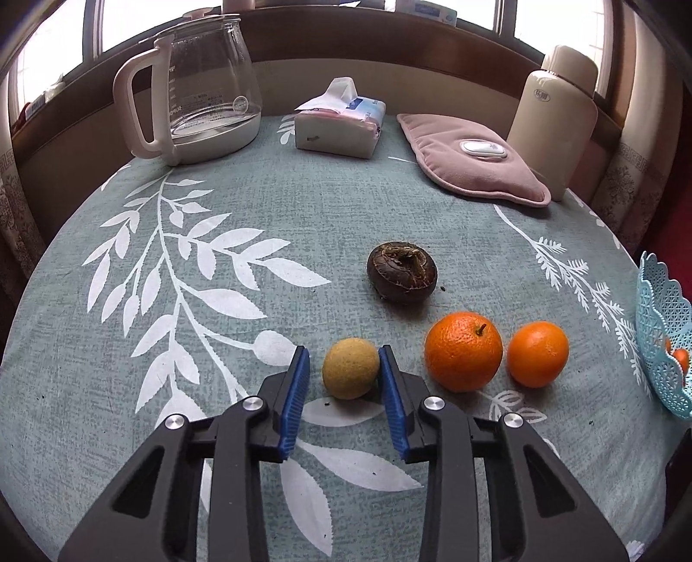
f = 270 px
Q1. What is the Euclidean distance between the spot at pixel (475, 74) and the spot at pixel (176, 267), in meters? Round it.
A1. 0.61m

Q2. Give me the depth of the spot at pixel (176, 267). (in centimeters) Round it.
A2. 15cm

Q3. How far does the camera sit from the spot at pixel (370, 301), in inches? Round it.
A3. 6in

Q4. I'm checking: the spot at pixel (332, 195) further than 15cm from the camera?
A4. yes

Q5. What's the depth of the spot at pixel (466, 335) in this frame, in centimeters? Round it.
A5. 11cm

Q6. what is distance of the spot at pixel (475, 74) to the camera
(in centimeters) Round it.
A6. 37cm

